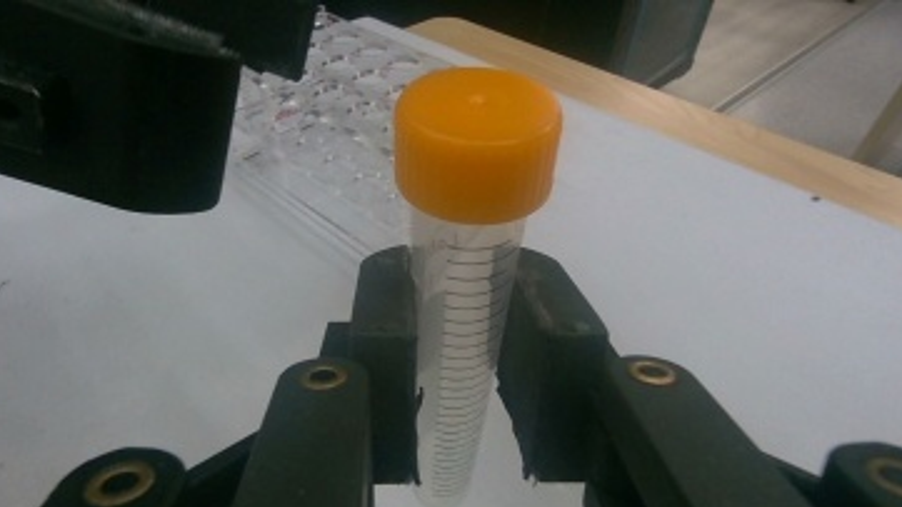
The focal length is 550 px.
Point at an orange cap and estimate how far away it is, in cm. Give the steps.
Pixel: (478, 118)
Endpoints: (396, 146), (555, 146)
Span in pixels = 555 - 396 = 159 px
True span ≈ 1.8 cm
Depth = focal length × true span / span in pixels = 550 × 1.8 / 159 = 6.2 cm
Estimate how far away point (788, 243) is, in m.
0.28
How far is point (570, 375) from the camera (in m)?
0.07
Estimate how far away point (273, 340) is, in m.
0.24
